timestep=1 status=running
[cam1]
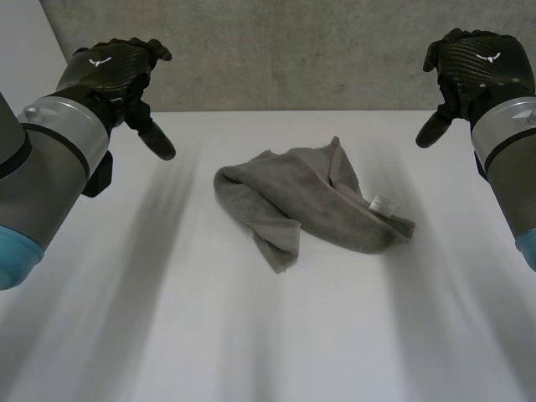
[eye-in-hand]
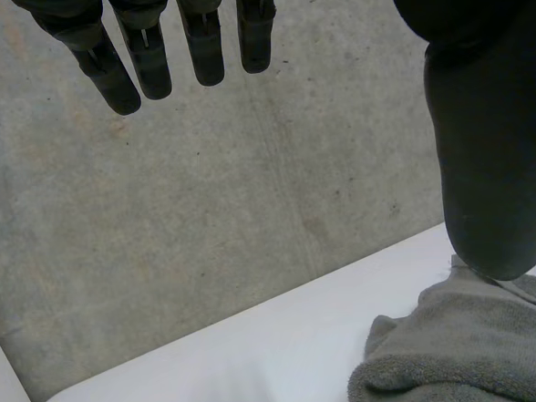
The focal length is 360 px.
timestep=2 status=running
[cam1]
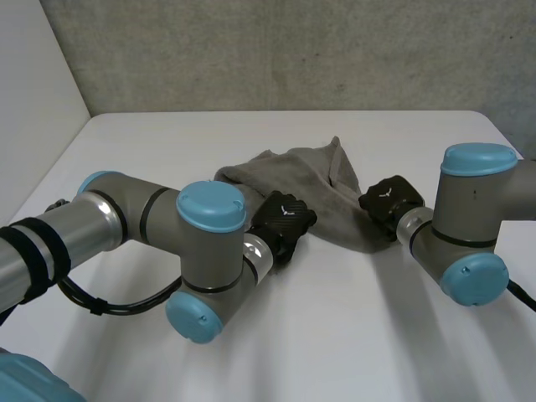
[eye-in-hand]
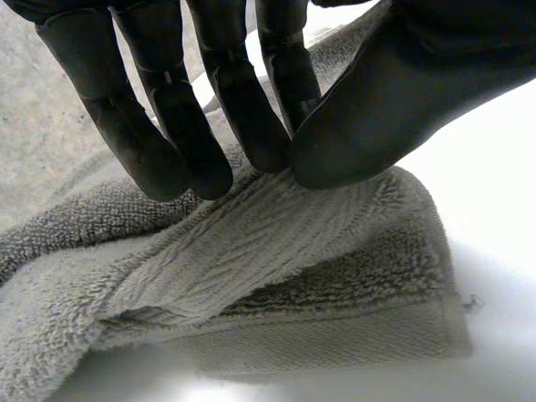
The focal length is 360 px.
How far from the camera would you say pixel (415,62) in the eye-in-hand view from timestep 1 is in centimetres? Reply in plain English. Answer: The camera's distance to pixel (415,62) in the eye-in-hand view from timestep 1 comes out to 73.6 cm.
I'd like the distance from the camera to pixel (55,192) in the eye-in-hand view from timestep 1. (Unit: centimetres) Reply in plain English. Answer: The z-distance from the camera to pixel (55,192) in the eye-in-hand view from timestep 1 is 60.5 cm.
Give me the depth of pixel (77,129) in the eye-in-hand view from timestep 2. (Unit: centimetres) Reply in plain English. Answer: Pixel (77,129) in the eye-in-hand view from timestep 2 sits 58.4 cm from the camera.
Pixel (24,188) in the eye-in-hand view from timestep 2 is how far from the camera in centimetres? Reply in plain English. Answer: The distance between the lens and pixel (24,188) in the eye-in-hand view from timestep 2 is 53.1 cm.
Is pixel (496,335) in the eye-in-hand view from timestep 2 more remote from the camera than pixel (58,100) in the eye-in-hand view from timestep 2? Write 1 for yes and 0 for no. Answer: 0
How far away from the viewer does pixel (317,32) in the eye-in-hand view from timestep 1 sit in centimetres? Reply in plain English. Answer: Relative to the camera, pixel (317,32) in the eye-in-hand view from timestep 1 sits at a depth of 68.1 cm.
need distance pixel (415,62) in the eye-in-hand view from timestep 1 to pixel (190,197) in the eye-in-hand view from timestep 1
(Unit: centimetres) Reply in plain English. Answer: Between pixel (415,62) in the eye-in-hand view from timestep 1 and pixel (190,197) in the eye-in-hand view from timestep 1, the distance is 53.2 cm.
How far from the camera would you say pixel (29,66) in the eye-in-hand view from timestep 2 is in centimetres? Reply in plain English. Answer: From the lens, pixel (29,66) in the eye-in-hand view from timestep 2 is about 53.8 cm away.
